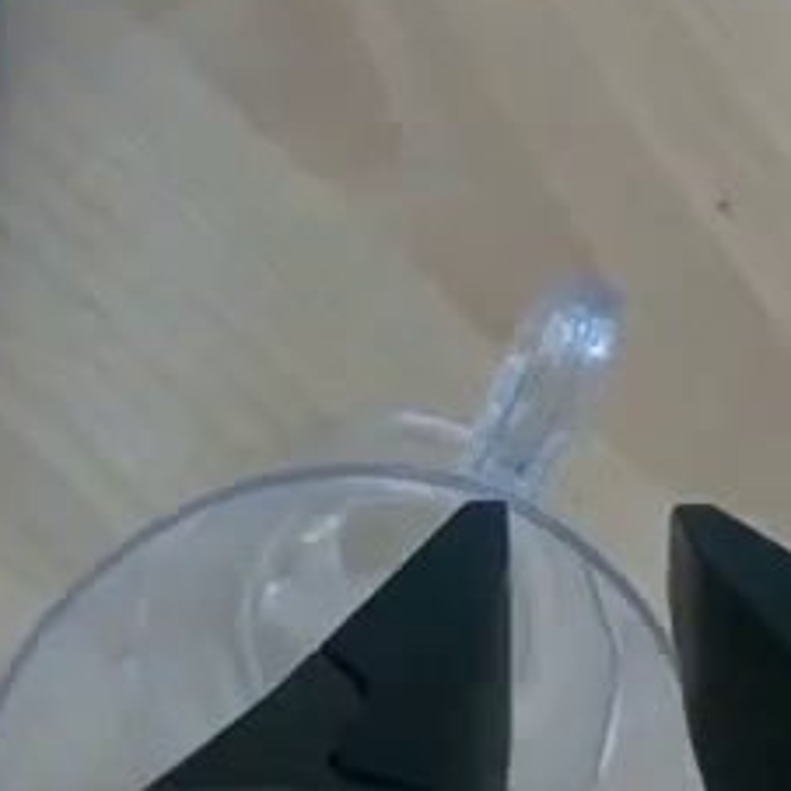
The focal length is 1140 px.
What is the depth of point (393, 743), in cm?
6.2
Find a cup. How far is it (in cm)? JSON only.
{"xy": [169, 642], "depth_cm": 19.3}
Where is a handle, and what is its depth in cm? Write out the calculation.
Location: (551, 379)
Opposite edges: (506, 361), (594, 404)
Size in the image = sqrt((594 - 506)^2 + (404 - 361)^2) = 98 px
Real size ≈ 1.7 cm
Depth = focal length * real size / size in the image = 1140 * 1.7 / 98 = 19.8 cm
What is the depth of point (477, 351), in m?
0.195
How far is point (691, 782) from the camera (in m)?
0.200
